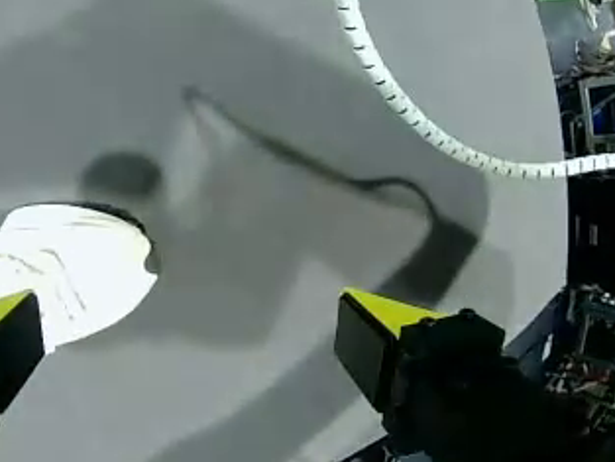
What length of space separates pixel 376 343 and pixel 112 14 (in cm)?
32.2

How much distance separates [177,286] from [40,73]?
0.215m

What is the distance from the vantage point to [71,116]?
11.05 inches

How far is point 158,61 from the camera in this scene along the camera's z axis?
1.006 ft

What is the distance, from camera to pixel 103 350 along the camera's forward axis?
0.327 metres

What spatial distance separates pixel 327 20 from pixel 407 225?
23.5 centimetres

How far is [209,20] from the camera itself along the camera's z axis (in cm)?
32.1

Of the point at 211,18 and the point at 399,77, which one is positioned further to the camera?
the point at 399,77

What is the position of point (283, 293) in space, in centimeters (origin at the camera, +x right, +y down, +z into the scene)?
(-2.1, 6.1, 40.1)

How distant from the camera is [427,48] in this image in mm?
447

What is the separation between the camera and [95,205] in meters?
0.303

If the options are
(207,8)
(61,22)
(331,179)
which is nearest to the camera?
(61,22)

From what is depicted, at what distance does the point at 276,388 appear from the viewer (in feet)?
1.373

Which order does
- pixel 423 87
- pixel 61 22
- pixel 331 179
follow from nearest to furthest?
pixel 61 22 < pixel 331 179 < pixel 423 87

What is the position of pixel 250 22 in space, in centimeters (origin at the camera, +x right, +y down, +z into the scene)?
(-4.5, -18.6, 33.9)

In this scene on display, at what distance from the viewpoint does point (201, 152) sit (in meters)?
0.338

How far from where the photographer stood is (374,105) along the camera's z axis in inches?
16.44

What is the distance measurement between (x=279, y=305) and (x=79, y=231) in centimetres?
20.9

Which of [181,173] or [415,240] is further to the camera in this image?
[415,240]

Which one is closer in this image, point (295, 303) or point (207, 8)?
point (207, 8)

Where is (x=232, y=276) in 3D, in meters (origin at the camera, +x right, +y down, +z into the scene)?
(-0.066, 0.041, 0.372)

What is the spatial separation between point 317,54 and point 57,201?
27.3 centimetres

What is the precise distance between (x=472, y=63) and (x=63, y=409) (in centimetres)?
60.7
